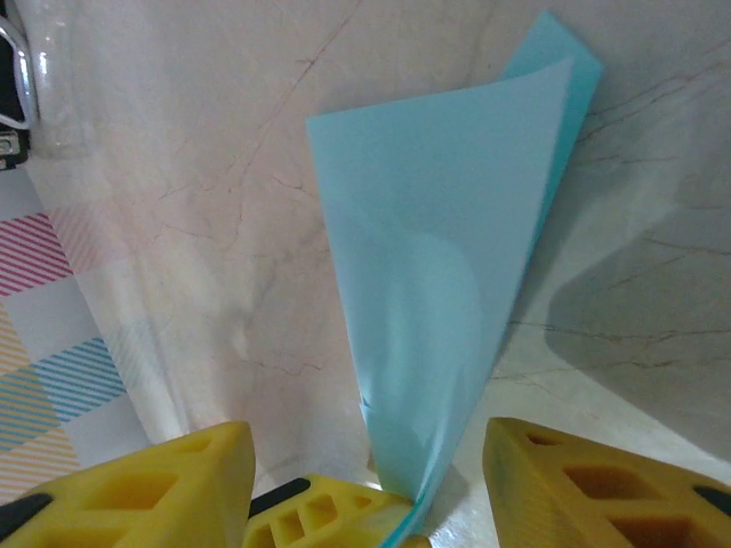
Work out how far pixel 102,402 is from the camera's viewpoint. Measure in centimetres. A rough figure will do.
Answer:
59 centimetres
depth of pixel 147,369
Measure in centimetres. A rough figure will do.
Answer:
42 centimetres
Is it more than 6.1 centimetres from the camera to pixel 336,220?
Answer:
yes
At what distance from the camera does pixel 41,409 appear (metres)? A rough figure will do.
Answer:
0.55 metres
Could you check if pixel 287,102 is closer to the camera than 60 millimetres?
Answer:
no
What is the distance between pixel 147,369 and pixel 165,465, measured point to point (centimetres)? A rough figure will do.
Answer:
39 centimetres
